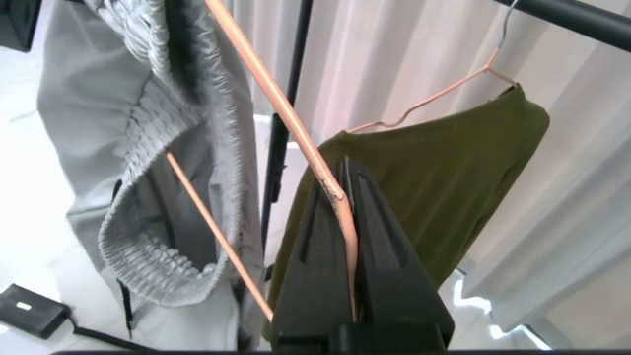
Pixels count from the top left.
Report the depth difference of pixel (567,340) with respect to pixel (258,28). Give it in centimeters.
-52.8cm.
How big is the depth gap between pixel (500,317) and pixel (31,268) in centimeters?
18.9cm.
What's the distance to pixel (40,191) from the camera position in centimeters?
127.5cm.
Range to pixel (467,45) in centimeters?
104.2cm.
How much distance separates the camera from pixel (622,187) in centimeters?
85.4cm.
